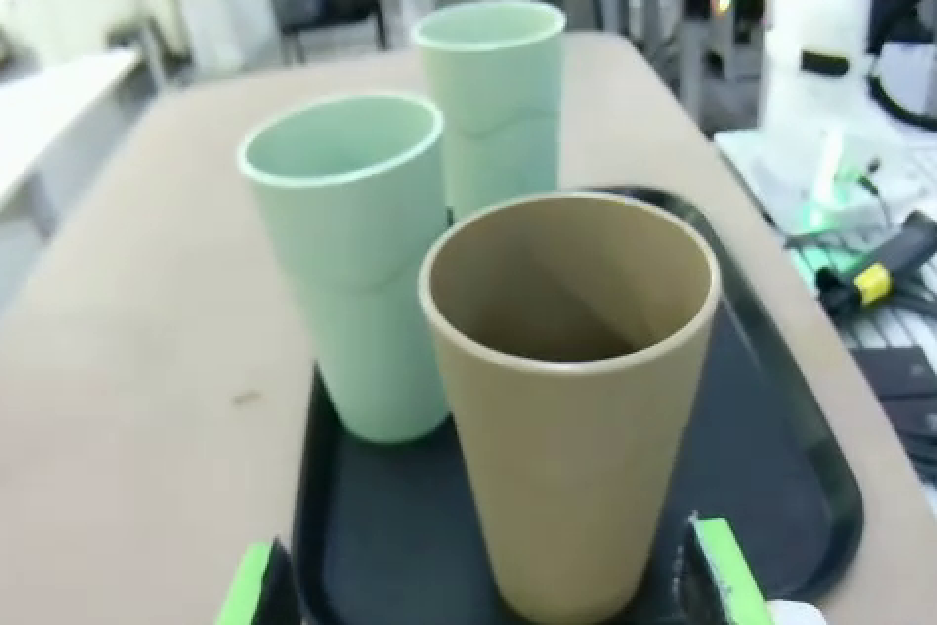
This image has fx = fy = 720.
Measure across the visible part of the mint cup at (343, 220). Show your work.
Real size ≈ 16.9 cm
Edge pixels: (338, 97), (352, 431)
Size in the image = √((352 − 338)² + (431 − 97)²) = 334 px
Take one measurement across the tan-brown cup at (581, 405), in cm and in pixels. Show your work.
Real size ≈ 7.3 cm
Edge pixels: (461, 437), (698, 374)
Size in the image = √((698 − 461)² + (437 − 374)²) = 245 px
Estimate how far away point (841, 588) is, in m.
0.269
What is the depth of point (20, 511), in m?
0.362
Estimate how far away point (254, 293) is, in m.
0.496
